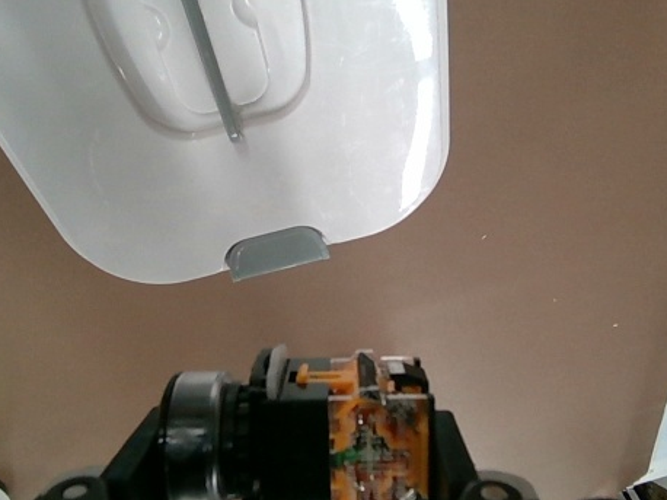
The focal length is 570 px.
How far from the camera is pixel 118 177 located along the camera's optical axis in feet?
1.008

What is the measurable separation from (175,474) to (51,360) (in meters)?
0.554

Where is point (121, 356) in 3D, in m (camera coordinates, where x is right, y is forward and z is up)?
(-0.234, 0.626, -0.117)

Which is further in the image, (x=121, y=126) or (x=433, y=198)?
(x=433, y=198)

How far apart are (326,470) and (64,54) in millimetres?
230

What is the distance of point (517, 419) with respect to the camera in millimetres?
886

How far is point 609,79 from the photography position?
50.2 cm

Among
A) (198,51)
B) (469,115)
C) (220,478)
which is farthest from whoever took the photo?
(469,115)

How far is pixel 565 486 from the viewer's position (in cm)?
110.0

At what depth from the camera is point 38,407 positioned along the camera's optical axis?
25.86 inches

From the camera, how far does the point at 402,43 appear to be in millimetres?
287

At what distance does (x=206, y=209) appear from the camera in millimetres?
331

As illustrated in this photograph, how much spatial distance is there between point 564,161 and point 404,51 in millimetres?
329

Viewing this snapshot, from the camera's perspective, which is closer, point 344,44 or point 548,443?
point 344,44

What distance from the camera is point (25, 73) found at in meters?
0.264

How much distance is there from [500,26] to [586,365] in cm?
55.7

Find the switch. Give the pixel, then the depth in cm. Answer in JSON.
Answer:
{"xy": [356, 443], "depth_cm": 13.1}

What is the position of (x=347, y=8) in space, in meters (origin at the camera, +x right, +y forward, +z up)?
(0.007, 0.271, 0.117)
